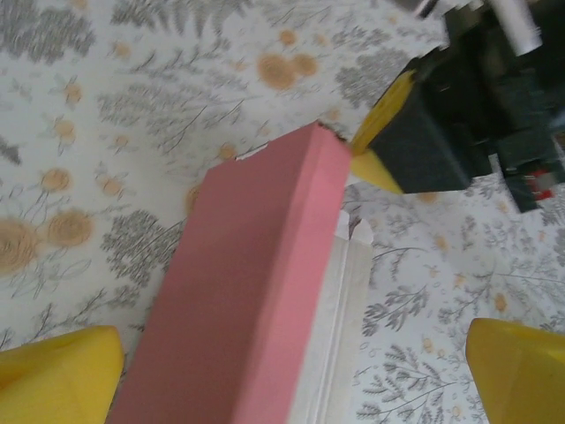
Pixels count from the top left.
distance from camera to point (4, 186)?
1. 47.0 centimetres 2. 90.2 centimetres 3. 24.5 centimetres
3
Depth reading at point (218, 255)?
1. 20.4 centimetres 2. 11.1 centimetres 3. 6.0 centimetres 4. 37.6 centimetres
1
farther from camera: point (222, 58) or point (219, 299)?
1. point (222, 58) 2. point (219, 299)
1
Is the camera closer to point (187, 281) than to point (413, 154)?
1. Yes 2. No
2
